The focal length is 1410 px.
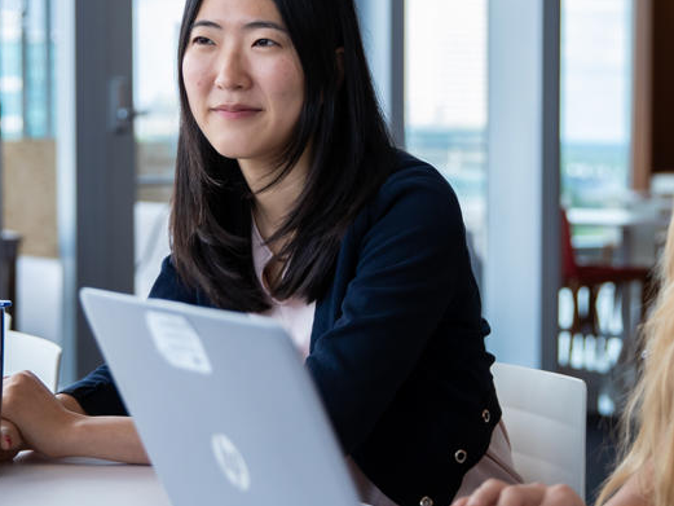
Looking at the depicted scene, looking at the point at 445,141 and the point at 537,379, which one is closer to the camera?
the point at 537,379

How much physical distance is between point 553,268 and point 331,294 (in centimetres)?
254

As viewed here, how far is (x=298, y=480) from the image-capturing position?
2.66 ft

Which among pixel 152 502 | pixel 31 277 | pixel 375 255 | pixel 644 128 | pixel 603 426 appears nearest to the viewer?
pixel 152 502

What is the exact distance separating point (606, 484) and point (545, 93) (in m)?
2.74

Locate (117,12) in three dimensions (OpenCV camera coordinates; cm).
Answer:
(-60, -65, 383)

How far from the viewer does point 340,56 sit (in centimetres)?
187

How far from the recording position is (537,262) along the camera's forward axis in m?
4.16

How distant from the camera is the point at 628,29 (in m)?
10.4

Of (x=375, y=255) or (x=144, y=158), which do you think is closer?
(x=375, y=255)

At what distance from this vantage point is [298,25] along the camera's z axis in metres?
1.83

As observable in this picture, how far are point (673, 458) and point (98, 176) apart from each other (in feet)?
8.92

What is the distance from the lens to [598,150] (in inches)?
421

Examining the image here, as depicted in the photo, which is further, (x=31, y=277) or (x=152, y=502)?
(x=31, y=277)

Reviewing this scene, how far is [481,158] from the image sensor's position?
435 cm

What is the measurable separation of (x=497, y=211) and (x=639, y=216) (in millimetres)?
3327

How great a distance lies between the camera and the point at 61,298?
3.84 m

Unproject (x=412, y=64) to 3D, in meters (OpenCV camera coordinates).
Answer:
(0.23, -0.58, 4.31)

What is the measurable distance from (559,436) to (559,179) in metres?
2.53

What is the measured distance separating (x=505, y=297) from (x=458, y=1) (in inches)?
36.1

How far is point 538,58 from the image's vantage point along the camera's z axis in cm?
408

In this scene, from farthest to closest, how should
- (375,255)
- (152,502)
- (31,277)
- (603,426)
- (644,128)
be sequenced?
(644,128), (603,426), (31,277), (375,255), (152,502)

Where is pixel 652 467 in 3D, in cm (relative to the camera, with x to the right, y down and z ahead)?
(31, 21, 137)
